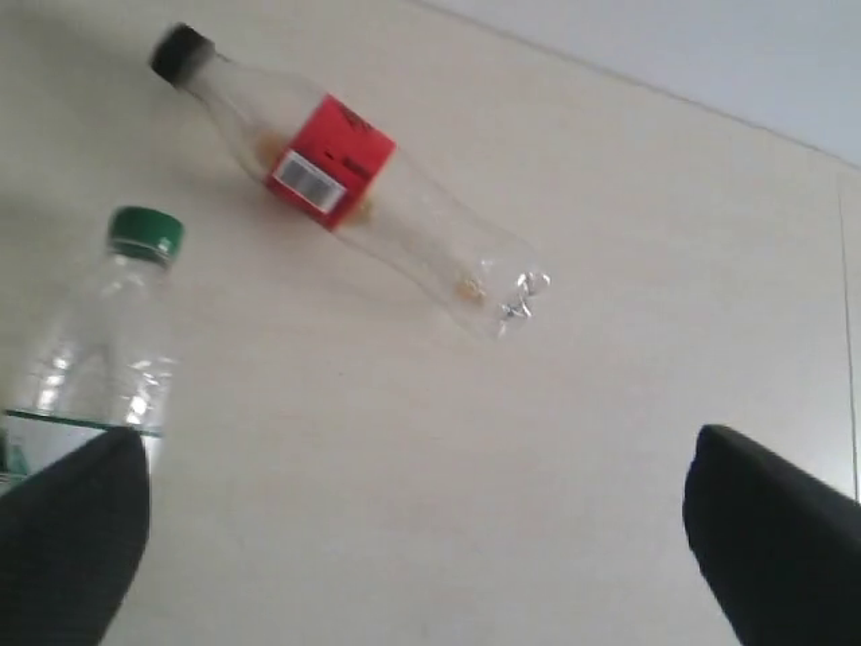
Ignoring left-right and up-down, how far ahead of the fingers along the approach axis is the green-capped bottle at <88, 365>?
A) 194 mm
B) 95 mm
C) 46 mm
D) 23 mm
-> A) 194 mm
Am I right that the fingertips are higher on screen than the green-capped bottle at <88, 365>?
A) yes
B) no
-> B) no
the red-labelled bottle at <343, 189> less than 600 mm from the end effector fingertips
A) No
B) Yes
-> B) Yes
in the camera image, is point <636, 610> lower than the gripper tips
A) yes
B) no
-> A) yes
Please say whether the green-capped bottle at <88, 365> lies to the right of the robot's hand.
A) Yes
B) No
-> B) No
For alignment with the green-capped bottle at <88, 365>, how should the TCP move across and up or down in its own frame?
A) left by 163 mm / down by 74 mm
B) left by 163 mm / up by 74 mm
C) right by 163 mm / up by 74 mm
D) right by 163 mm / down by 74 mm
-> A) left by 163 mm / down by 74 mm
